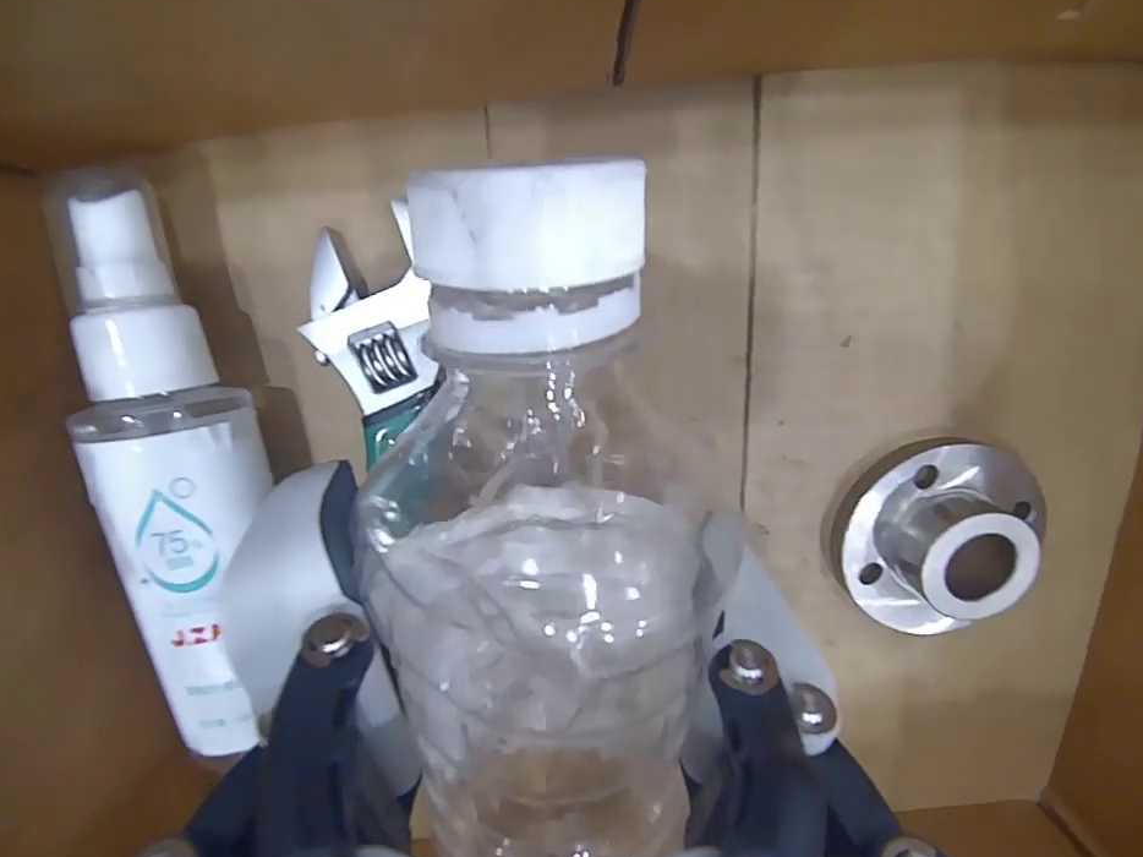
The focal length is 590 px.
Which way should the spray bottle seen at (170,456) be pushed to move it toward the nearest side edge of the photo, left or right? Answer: left
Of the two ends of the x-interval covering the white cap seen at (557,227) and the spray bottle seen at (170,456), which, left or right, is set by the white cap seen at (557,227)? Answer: right
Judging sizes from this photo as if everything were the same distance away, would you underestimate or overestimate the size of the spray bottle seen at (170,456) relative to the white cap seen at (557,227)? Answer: underestimate
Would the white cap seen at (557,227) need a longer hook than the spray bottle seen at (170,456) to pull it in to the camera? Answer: no
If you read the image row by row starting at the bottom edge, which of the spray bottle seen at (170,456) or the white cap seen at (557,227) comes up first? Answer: the spray bottle
